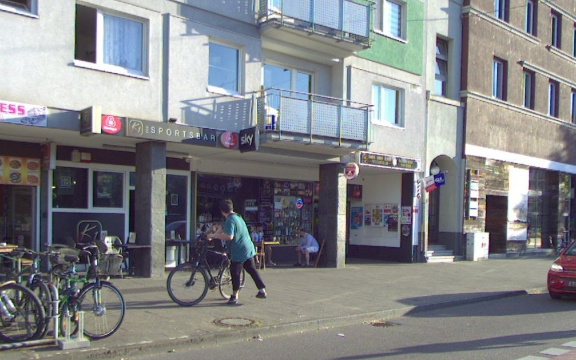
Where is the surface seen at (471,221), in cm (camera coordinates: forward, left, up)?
(2224, -702, -157)

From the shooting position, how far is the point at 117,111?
1246 cm

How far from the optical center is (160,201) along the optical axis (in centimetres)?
1325

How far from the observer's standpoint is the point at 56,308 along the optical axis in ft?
21.0

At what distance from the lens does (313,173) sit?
20122mm

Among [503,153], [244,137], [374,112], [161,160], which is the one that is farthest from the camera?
[503,153]

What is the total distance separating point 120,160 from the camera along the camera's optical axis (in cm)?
1514

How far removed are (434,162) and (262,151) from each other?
29.5 ft

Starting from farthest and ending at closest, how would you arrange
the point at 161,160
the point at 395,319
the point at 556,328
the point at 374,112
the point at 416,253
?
the point at 416,253, the point at 374,112, the point at 161,160, the point at 395,319, the point at 556,328

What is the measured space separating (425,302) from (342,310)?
2.17 meters

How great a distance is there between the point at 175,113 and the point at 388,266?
802cm

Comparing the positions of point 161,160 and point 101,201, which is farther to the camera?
point 161,160

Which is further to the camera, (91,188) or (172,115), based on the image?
(91,188)

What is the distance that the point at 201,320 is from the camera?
318 inches

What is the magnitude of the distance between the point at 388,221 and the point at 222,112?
30.0 ft

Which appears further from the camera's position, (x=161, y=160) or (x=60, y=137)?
(x=161, y=160)

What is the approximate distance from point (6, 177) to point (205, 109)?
16.3 feet

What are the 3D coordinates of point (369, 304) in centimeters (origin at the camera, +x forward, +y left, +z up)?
(1031, -148, -218)

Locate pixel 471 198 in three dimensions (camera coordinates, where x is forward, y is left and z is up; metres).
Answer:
(22.23, -7.01, -0.73)

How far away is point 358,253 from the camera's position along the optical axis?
21.9 meters

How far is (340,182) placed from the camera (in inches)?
689

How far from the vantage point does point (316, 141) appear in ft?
51.2

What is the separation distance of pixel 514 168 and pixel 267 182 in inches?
469
